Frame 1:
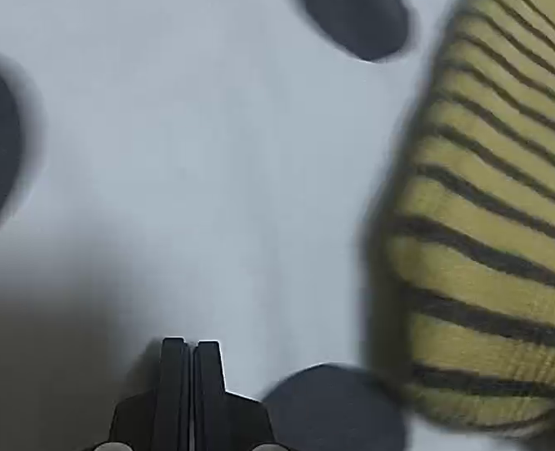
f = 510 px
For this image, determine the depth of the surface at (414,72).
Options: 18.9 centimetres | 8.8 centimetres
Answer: 18.9 centimetres
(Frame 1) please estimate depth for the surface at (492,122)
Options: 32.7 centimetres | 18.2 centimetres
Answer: 18.2 centimetres
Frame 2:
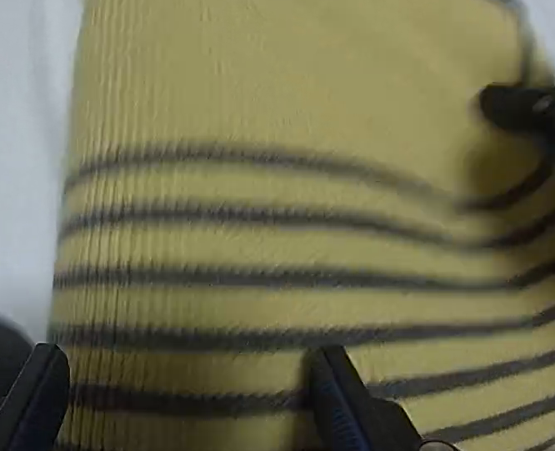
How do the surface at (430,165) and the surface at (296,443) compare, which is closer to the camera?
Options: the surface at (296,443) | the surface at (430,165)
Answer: the surface at (296,443)
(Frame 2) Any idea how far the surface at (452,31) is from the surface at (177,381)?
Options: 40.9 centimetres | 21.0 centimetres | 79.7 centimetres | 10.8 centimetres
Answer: 21.0 centimetres
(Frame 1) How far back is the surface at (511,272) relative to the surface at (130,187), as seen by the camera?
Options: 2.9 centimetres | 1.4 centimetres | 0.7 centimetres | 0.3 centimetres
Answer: 2.9 centimetres
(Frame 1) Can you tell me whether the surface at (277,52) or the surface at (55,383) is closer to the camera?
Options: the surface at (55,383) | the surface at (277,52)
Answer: the surface at (55,383)
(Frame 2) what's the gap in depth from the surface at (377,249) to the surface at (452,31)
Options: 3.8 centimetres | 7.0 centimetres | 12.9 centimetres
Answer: 7.0 centimetres
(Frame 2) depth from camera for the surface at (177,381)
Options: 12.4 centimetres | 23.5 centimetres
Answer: 12.4 centimetres
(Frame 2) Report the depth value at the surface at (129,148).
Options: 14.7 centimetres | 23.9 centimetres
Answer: 14.7 centimetres
